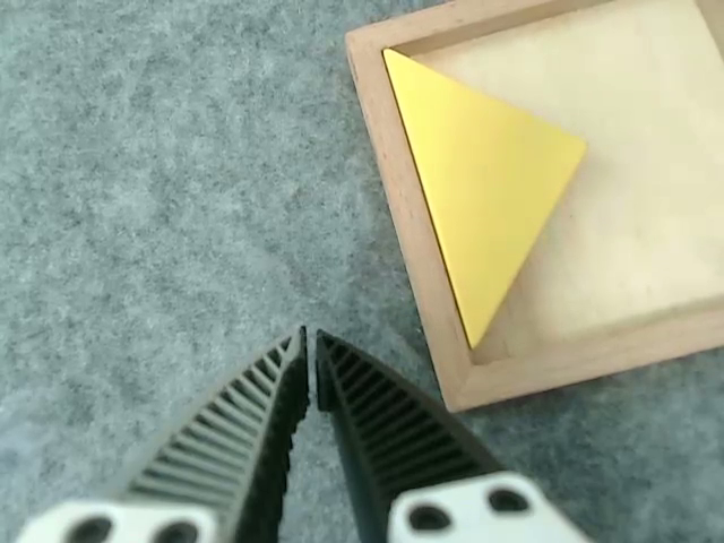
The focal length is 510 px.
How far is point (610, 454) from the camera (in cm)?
12.6
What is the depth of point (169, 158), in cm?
15.6
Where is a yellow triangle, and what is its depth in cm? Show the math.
Position in the image: (487, 192)
Endpoints: (426, 200), (584, 153)
Apparent span = √((584 − 426)² + (200 − 153)²) = 165 px
Real span ≈ 4.4 cm
Depth = focal length × real span / apparent span = 510 × 4.4 / 165 = 13.6 cm
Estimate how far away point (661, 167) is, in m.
0.139
